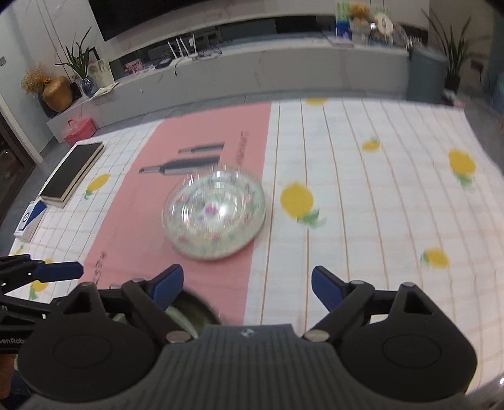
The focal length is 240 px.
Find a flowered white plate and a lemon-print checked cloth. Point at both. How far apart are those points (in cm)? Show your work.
Flowered white plate: pixel (216, 211), depth ~ 34.1 cm
Lemon-print checked cloth: pixel (403, 187), depth ~ 31.4 cm
Difference in the image plane ~ 29.4 cm
Depth difference = 34.1 - 31.4 = 2.7 cm
Straight-line distance = sqrt(difference in the image plane**2 + depth difference**2) = sqrt(29.4**2 + 2.7**2) = 29.5 cm
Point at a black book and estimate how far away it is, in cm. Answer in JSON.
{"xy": [71, 171], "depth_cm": 50.0}
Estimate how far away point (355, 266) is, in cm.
26.1
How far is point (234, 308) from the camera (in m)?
0.259
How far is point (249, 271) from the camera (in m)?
0.285
